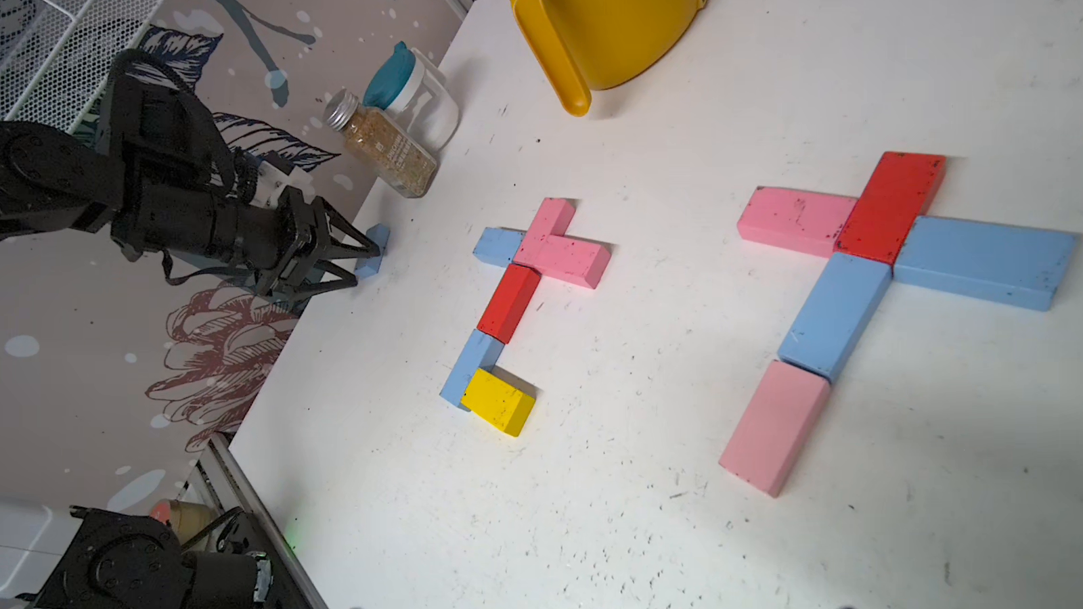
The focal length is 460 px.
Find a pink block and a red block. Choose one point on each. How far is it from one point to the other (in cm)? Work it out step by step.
Pink block: pixel (790, 396), depth ≈ 22.8 cm
Red block: pixel (899, 193), depth ≈ 23.6 cm
Gap in the image plane ≈ 11.4 cm
Depth gap = 23.6 - 22.8 = 0.8 cm
Total distance = sqrt(gap in the image plane^2 + depth gap^2) = sqrt(11.4^2 + 0.8^2) = 11.4 cm
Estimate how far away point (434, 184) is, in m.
0.554
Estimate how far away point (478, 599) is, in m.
0.305
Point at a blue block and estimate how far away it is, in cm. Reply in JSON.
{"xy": [1003, 264], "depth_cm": 20.0}
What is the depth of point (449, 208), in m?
0.514
